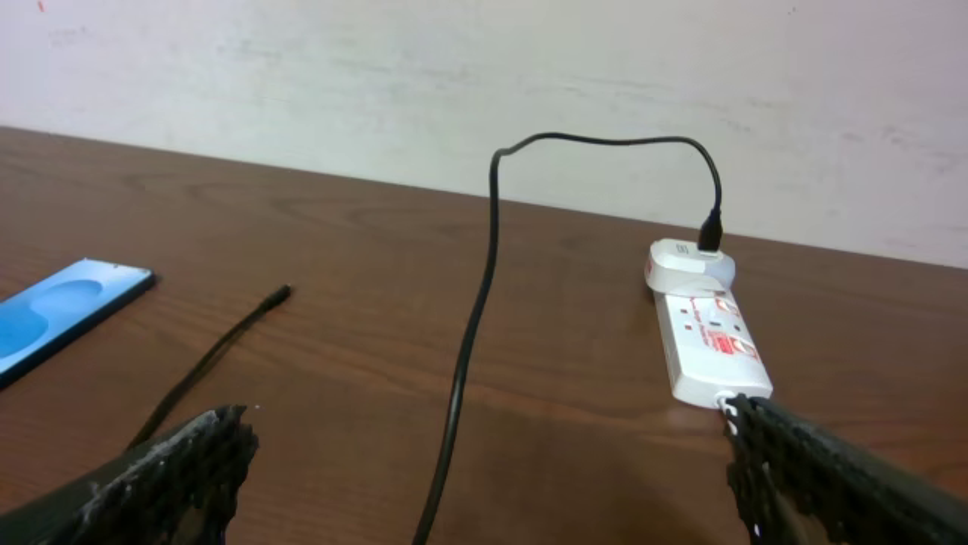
| the phone @ 49,315 lateral offset from jaws | left: 31 cm |
| sideways alignment to the white adapter @ 714,362 | right: 16 cm |
| forward distance from fingertips along the tool axis to the phone @ 49,315 | 23 cm |
| fingers to the white adapter @ 714,362 forward along the gripper's pointing direction | 21 cm |
